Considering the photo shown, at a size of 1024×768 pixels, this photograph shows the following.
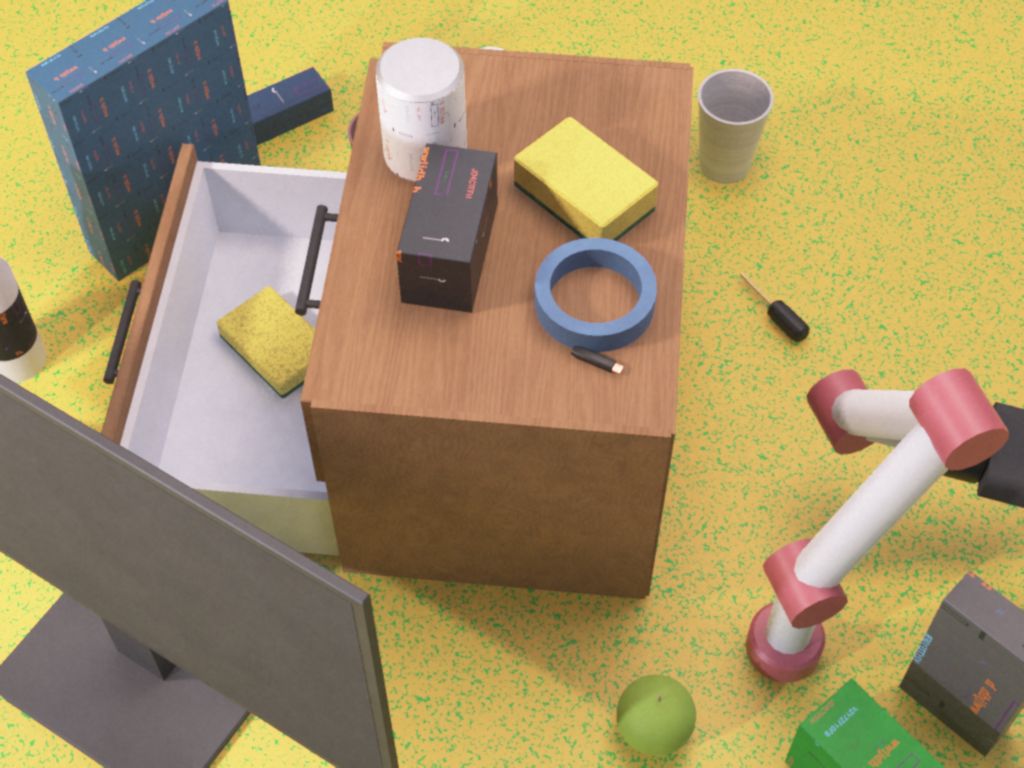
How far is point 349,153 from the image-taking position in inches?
71.77

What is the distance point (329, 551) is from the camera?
1529 mm

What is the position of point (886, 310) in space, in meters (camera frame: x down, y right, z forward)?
(-0.078, 0.396, 1.702)

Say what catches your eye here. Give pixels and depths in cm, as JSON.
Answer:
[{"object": "sponge", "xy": [585, 182], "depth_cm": 137.0}]

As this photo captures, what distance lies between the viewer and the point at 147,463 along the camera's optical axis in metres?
1.02

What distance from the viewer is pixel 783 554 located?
136.6cm

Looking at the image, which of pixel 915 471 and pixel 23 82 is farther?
pixel 23 82

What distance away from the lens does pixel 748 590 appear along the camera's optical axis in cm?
152.2

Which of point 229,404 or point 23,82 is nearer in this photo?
point 229,404

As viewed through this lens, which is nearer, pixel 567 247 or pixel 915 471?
pixel 915 471

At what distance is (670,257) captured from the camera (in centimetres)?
137.3

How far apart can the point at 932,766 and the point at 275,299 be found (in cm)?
79.0

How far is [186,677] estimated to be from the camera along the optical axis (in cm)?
146.3

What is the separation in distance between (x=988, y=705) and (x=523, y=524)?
425mm

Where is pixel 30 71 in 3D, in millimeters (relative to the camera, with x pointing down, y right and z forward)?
(-294, -453, 1513)

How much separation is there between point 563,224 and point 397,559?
1.160 feet

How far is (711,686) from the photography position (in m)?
1.47

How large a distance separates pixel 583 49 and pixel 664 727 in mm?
872
